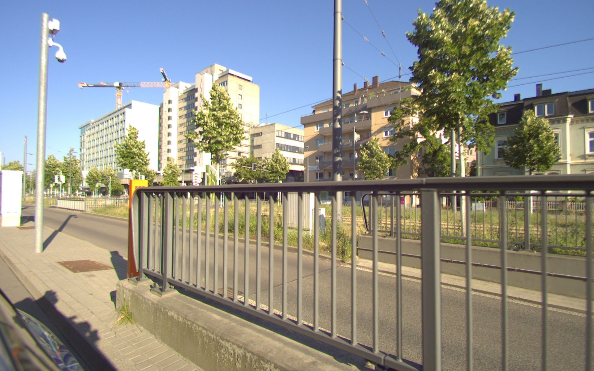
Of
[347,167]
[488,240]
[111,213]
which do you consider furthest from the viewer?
[347,167]

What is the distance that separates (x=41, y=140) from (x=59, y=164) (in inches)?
1710

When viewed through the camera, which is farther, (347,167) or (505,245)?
(347,167)

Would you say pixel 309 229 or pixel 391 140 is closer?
pixel 309 229

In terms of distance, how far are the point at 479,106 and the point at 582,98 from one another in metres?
33.9

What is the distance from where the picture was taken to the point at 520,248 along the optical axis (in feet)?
18.5

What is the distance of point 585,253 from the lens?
541cm

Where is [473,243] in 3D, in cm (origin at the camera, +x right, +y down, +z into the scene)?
(420, 132, 716)

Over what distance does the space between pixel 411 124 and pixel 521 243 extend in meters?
38.6

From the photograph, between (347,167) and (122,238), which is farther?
(347,167)

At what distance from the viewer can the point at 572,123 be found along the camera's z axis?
102 feet

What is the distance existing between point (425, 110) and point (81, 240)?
10.9m

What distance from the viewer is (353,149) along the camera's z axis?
47850 mm

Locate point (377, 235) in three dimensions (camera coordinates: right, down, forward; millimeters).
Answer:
(2593, 1498, 9374)

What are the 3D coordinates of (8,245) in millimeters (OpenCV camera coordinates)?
(-7113, 1498, 7740)

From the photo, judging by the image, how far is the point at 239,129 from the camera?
1434 cm

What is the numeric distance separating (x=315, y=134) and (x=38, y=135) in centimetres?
4805

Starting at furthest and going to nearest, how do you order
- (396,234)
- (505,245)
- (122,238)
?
(122,238)
(396,234)
(505,245)

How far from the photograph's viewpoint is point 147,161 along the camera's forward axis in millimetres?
21475

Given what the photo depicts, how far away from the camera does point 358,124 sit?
4581 centimetres

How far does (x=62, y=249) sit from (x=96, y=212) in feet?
51.0

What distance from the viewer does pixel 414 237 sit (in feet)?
24.6

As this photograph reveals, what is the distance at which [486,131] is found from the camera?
1302 inches
